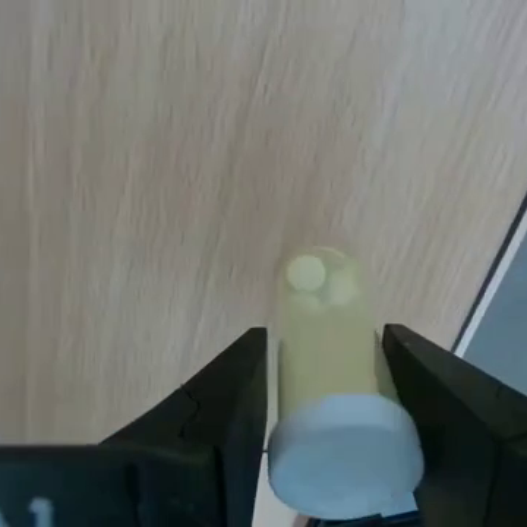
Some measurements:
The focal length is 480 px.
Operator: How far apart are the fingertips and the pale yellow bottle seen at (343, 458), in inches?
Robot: 1.4
